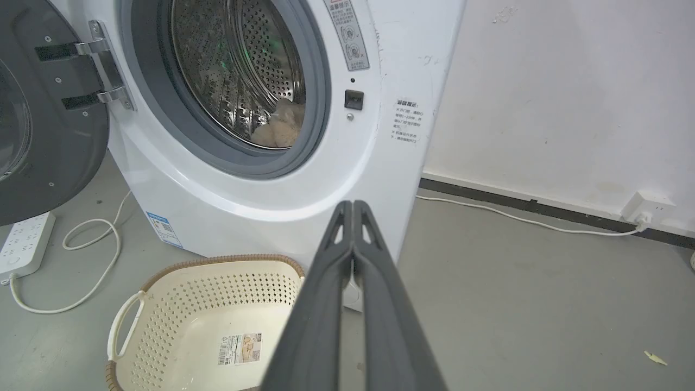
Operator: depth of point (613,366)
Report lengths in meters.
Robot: 0.519 m from the camera.
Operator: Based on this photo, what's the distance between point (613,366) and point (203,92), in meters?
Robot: That's roughly 1.024 m.
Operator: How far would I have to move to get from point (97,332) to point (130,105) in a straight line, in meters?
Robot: Just about 0.491 m.
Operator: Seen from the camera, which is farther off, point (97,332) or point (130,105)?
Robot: I think point (97,332).
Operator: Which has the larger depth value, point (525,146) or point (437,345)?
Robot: Point (525,146) is further.
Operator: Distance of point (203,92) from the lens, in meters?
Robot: 0.531 m, roughly.
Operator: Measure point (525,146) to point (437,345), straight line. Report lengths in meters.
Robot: Roughly 0.605 m.
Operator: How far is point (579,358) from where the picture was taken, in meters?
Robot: Depth: 0.534 m.
